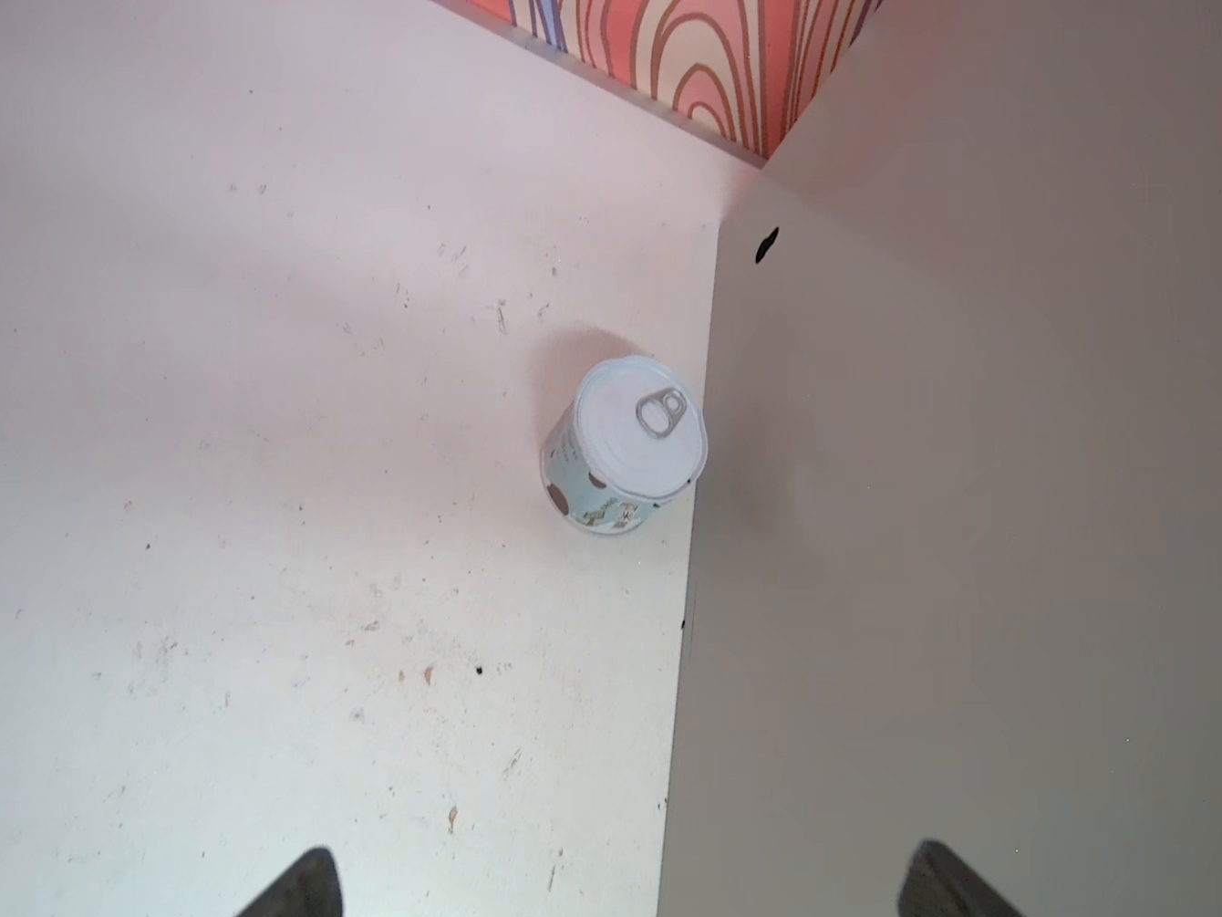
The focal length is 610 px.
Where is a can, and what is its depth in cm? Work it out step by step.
Location: (626, 446)
Opposite edges: (555, 506), (685, 386)
Size in pixels = sqrt((685 - 555)^2 + (506 - 386)^2) = 177 px
True size ≈ 9.2 cm
Distance = focal length * true size / size in pixels = 610 * 9.2 / 177 = 31.7 cm
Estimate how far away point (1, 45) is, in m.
0.30
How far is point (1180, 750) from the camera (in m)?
0.13
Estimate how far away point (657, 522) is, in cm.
37.3
